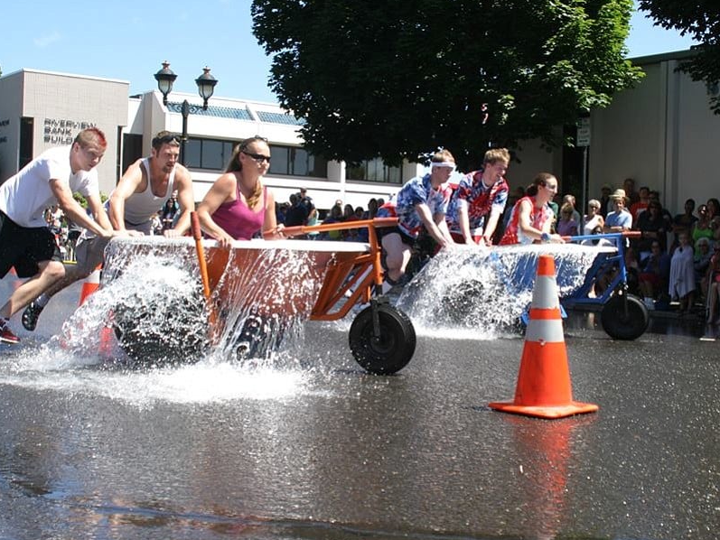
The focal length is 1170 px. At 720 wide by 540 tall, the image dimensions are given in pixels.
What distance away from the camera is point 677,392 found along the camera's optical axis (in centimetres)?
787

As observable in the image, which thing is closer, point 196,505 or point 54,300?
point 196,505

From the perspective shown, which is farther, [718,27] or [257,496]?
[718,27]

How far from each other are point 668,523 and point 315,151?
88.7 ft

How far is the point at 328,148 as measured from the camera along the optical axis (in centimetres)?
3043

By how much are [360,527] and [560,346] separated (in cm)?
298

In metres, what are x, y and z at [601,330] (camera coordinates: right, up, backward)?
(2.92, -0.73, -14.17)

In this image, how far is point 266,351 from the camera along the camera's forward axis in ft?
25.8

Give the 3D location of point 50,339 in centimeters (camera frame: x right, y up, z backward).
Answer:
(-244, -55, -928)

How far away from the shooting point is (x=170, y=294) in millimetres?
7702

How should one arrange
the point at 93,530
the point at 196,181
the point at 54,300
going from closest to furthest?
the point at 93,530 < the point at 54,300 < the point at 196,181

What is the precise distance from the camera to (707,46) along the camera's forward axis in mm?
17876

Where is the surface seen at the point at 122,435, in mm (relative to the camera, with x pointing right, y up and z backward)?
(-1112, -776, -5502)

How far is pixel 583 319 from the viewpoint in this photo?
16763mm

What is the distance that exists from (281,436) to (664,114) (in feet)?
72.7

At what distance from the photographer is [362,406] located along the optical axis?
6.59m

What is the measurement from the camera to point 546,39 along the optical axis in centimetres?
2654

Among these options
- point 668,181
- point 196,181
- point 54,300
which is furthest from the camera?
point 196,181

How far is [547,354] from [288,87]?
2473 centimetres

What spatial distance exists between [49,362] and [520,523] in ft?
16.1

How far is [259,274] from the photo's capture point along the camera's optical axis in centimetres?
757

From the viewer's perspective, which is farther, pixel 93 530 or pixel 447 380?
pixel 447 380

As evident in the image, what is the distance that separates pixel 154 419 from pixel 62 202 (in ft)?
10.1
